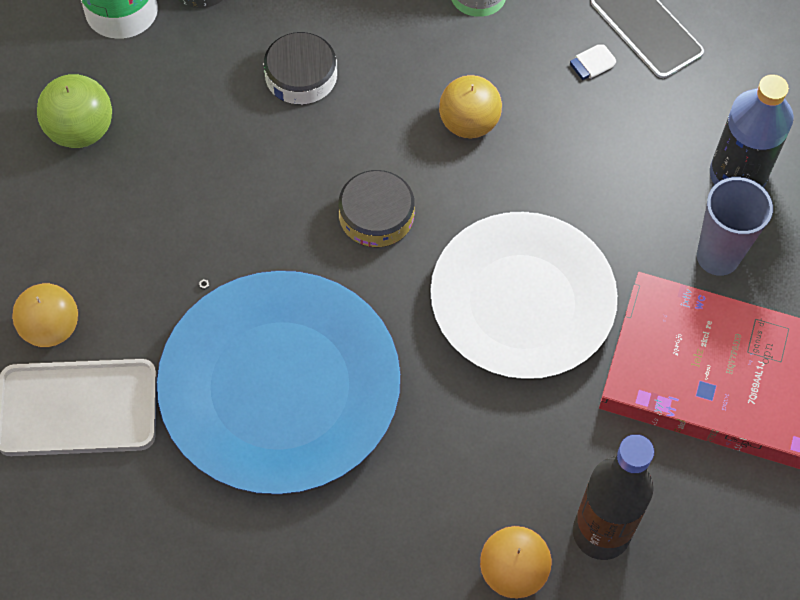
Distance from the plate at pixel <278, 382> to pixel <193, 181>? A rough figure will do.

~27 centimeters

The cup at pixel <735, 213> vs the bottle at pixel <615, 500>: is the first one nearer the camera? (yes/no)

No

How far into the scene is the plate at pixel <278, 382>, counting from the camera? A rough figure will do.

~159 centimeters

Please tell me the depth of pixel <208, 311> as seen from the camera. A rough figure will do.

~161 centimeters

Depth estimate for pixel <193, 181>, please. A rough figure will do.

~170 centimeters

